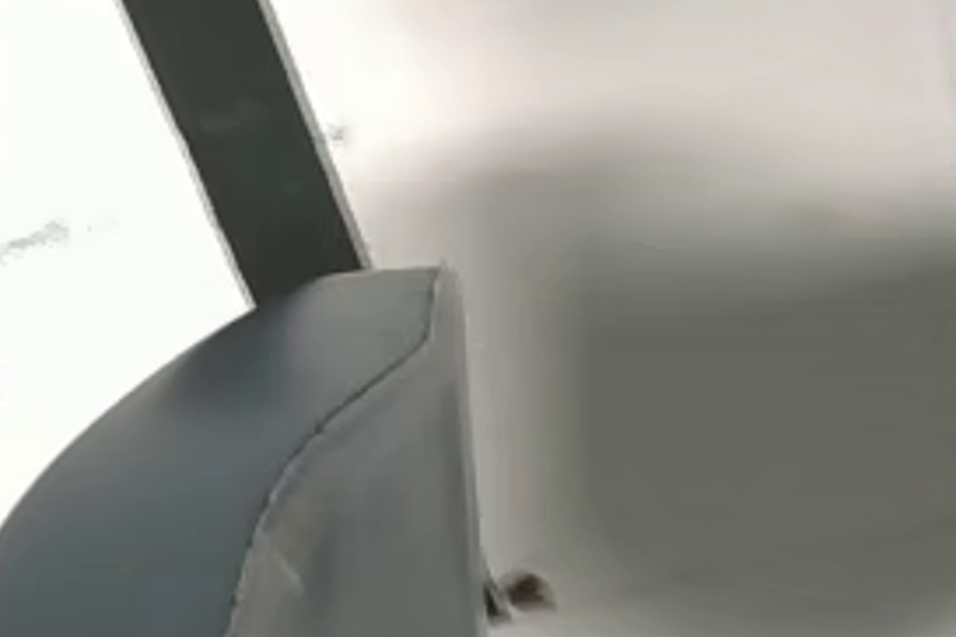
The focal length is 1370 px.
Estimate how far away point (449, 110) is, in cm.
20.0
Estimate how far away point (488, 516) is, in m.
0.236
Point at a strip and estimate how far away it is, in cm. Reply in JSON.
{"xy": [197, 22], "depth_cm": 19.5}
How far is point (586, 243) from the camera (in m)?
0.210
